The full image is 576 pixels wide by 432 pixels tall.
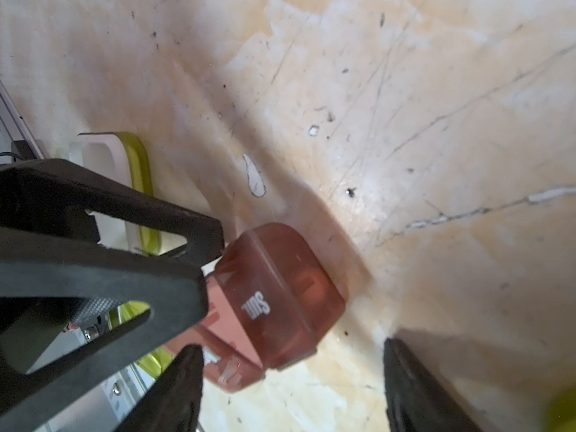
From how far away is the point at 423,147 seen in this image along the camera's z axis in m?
0.079

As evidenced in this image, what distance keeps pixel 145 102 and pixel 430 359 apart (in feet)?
0.525

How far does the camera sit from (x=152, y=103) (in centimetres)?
14.8

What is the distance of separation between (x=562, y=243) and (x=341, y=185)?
5.5cm

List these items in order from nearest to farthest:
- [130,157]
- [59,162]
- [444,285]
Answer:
[444,285], [59,162], [130,157]

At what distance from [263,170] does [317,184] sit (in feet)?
0.079

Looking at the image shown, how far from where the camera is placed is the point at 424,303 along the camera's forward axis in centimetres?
9.0

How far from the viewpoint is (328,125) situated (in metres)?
0.094

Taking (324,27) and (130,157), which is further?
(130,157)

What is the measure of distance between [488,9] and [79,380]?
13.6 centimetres

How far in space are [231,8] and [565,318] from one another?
13.0cm

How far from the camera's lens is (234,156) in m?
0.122

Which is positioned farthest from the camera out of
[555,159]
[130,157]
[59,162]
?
[130,157]

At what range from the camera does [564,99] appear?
0.061 m

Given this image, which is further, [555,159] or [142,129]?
[142,129]

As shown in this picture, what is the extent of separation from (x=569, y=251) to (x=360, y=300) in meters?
0.055

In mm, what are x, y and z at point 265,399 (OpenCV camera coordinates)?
(-10, 80, 147)

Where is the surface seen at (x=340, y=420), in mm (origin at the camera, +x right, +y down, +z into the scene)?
(20, 73, 121)

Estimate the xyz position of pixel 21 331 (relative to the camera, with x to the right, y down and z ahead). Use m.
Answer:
(-0.099, 0.040, 0.116)

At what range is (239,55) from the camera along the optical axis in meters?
0.109

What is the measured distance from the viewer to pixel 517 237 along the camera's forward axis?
0.072m

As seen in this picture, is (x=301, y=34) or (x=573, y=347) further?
(x=301, y=34)

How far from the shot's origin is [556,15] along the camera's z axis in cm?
5.8
